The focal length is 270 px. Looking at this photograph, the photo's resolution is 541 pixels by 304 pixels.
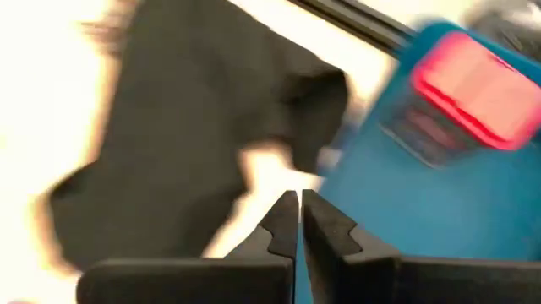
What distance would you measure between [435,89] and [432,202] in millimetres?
106

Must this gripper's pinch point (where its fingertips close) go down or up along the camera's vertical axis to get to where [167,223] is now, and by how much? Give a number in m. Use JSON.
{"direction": "down", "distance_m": 0.035}

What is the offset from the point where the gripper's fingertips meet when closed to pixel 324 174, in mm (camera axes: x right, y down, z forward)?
(35, 0, 133)

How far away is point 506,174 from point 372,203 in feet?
0.381

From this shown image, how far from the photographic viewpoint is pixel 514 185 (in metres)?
0.228

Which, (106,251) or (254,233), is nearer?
(254,233)

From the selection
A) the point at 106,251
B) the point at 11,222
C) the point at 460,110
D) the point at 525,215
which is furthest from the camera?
the point at 11,222

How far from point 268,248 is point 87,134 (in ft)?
0.916

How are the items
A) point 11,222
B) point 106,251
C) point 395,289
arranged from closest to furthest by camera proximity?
point 395,289, point 106,251, point 11,222

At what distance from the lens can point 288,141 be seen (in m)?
0.249

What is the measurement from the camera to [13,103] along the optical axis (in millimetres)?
282

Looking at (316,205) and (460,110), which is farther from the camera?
(460,110)

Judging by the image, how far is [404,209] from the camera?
0.232 meters

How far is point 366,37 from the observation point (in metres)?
0.262

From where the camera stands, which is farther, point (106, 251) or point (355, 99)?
point (355, 99)

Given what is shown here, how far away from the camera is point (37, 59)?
11.40 inches

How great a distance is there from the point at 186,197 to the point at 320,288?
6.34 inches

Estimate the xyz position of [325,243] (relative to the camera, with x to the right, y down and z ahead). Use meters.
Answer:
(0.013, 0.023, 0.069)

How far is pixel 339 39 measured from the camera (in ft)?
0.867

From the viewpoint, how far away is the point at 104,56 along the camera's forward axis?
11.20 inches

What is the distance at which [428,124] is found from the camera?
19.8cm

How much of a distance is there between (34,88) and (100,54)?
3.02 inches

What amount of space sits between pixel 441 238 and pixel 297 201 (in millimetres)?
194

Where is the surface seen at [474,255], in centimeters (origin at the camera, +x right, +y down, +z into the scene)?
(16.4, 8.3, 22.0)

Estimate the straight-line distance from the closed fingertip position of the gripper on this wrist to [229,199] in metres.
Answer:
0.123

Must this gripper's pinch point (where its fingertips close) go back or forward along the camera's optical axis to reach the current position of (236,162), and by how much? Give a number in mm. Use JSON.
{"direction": "forward", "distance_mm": 115}

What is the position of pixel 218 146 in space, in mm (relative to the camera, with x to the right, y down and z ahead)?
(-44, -6, 223)
